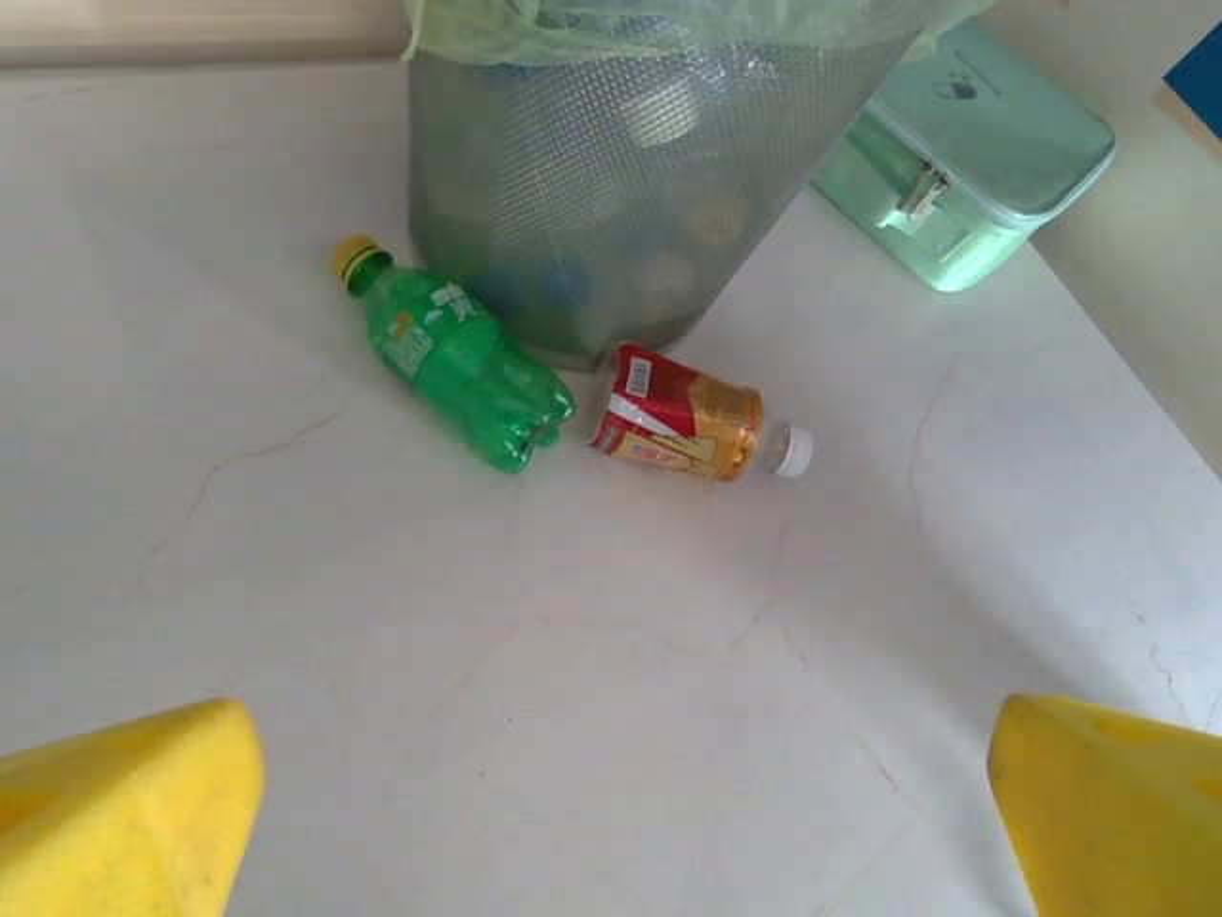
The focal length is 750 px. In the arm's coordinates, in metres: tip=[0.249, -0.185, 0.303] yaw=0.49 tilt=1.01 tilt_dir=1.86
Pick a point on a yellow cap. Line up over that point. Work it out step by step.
Yellow cap: at (354, 255)
Spot straight below the gripper: (431, 854)
Offset right in the image: about -0.081 m
Offset up in the image: about 0.296 m
Image right, in the arm's axes = (cos(yaw), sin(yaw)) = (cos(0.49), sin(0.49)) = (0.882, 0.471)
Image up, in the arm's axes = (-sin(yaw), cos(yaw)) = (-0.471, 0.882)
Move = offset right * image right + offset up * image up = -0.081 * (0.882, 0.471) + 0.296 * (-0.471, 0.882) = (-0.211, 0.223) m
Goal = tip + move = (0.249, -0.185) + (-0.211, 0.223) = (0.038, 0.038) m
Distance to move = sqrt((-0.211)^2 + 0.223^2) = 0.307 m
Lined up to begin with (within 0.02 m)? 0.307 >= 0.02, so no
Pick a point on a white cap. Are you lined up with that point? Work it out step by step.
White cap: at (797, 453)
Spot straight below the gripper: (431, 854)
Offset right in the image: about 0.184 m
Offset up in the image: about 0.210 m
Image right, in the arm's axes = (cos(yaw), sin(yaw)) = (cos(0.49), sin(0.49)) = (0.882, 0.471)
Image up, in the arm's axes = (-sin(yaw), cos(yaw)) = (-0.471, 0.882)
Move = offset right * image right + offset up * image up = 0.184 * (0.882, 0.471) + 0.210 * (-0.471, 0.882) = (0.063, 0.272) m
Goal = tip + move = (0.249, -0.185) + (0.063, 0.272) = (0.312, 0.087) m
Distance to move = sqrt(0.063^2 + 0.272^2) = 0.279 m
Lined up (within 0.02 m)? 0.279 >= 0.02, so no
